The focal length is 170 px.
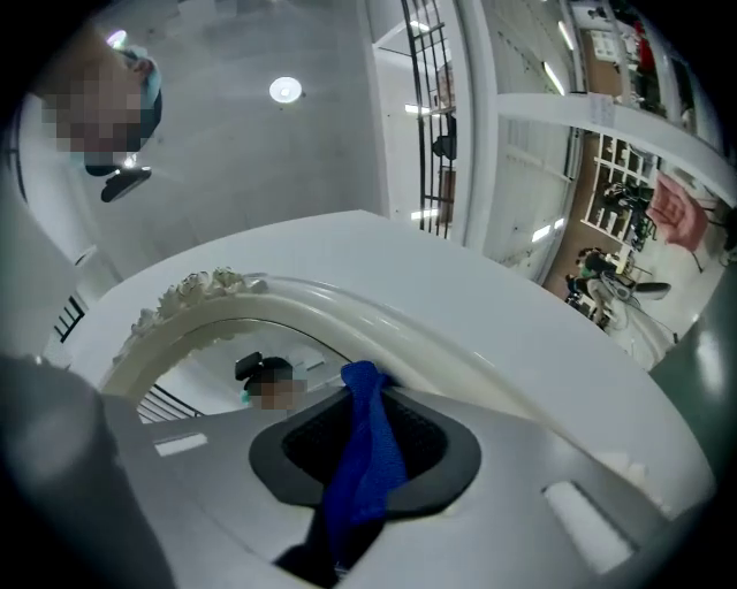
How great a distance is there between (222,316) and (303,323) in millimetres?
143

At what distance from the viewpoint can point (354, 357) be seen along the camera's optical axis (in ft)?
0.435

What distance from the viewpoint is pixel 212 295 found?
0.189 meters

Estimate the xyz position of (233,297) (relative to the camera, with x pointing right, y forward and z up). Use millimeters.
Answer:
(-168, 186, 0)

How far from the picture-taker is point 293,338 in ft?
0.587

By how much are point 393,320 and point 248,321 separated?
0.624 feet

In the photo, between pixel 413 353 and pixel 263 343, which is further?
pixel 263 343

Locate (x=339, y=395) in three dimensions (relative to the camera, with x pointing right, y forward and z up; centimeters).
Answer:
(-1.7, 9.4, -5.8)

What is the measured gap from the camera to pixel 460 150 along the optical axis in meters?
1.589

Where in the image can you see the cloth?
(366, 461)

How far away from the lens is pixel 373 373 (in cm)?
10.8

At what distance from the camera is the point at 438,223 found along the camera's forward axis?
2.795 meters

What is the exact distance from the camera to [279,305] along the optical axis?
0.547 ft

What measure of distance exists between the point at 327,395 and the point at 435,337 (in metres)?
0.078

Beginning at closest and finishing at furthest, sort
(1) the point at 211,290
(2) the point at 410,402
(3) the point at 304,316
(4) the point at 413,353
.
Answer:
(2) the point at 410,402 < (4) the point at 413,353 < (3) the point at 304,316 < (1) the point at 211,290

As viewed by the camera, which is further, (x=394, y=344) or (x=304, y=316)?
(x=304, y=316)

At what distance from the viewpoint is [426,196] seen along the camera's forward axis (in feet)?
8.928

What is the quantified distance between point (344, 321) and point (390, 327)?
1.41 inches
